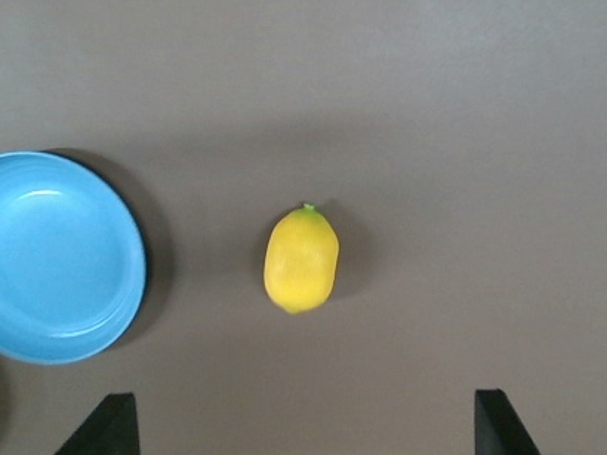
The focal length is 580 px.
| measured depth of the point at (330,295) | 532mm |
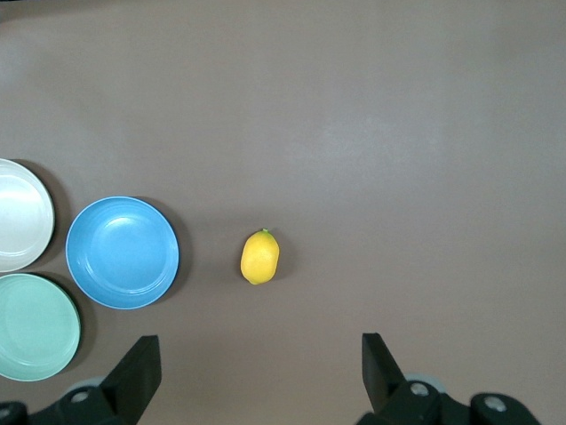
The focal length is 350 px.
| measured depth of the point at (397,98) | 574mm |
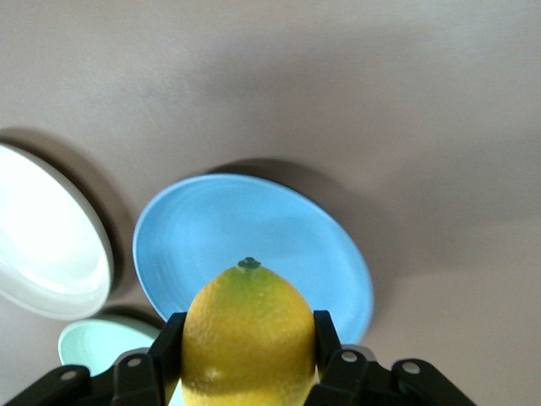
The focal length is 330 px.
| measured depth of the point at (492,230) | 219mm |
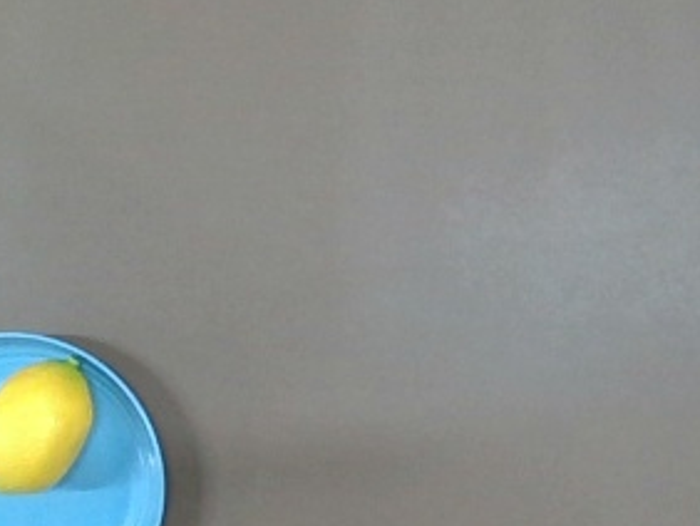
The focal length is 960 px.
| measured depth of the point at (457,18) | 645mm |
